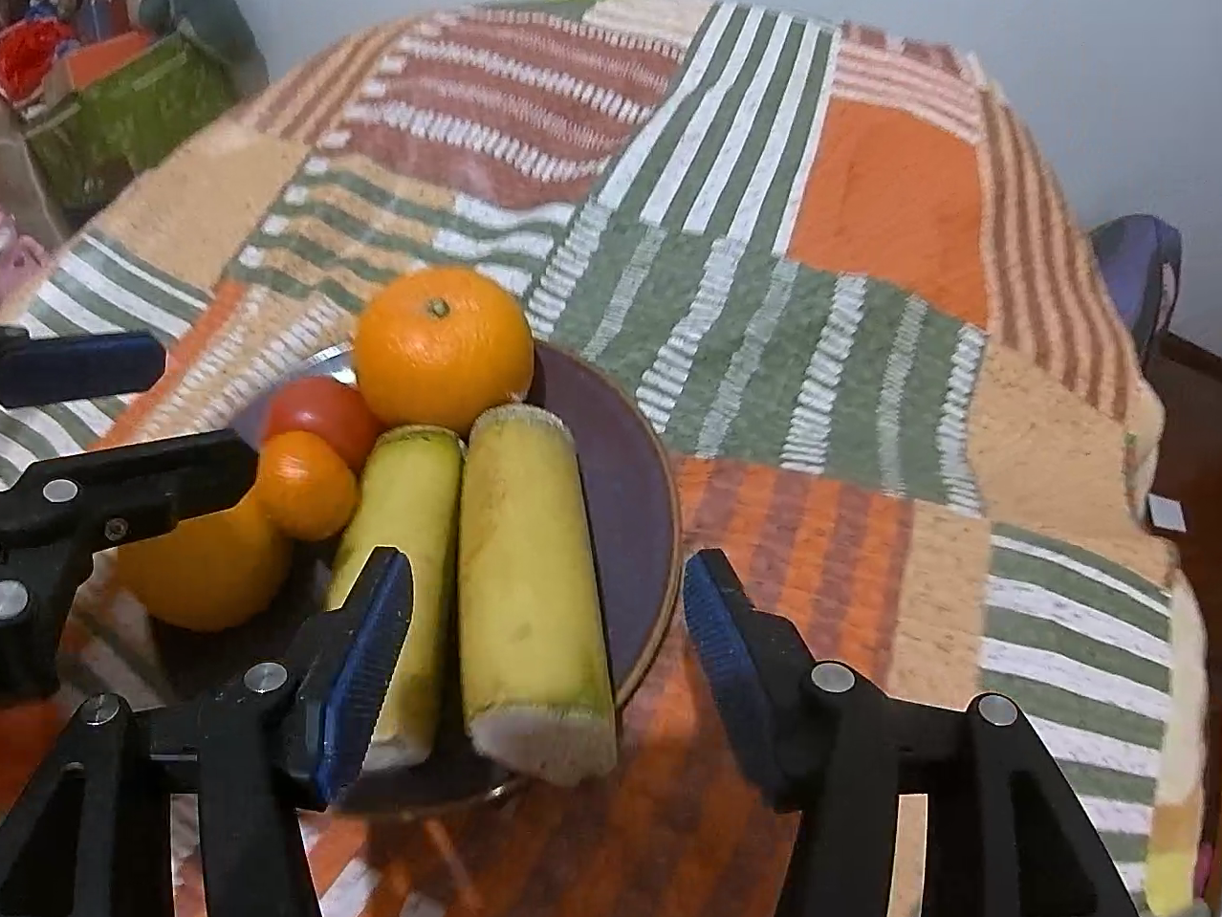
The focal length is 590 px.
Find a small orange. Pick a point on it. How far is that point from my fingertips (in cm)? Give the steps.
Where the fingertips would meet: pixel (549, 582), depth: about 12.9 cm
Small orange: pixel (442, 344), depth: about 19.0 cm
Forward = object depth - fingertip depth = 19.0 - 12.9 = 6.1 cm
Right of the fingertips: about -3.4 cm
Down from the fingertips: about -6.1 cm
Straight-line distance = sqrt(forward^2 + right^2 + down^2) = sqrt(6.1^2 + (-3.4)^2 + (-6.1)^2) = 9.3 cm
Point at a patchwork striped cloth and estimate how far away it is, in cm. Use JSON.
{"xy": [802, 232], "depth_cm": 26.7}
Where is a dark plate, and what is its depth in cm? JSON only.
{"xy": [627, 482], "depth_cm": 19.1}
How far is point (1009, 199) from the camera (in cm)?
27.5
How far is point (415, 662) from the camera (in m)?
0.14
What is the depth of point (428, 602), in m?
0.15
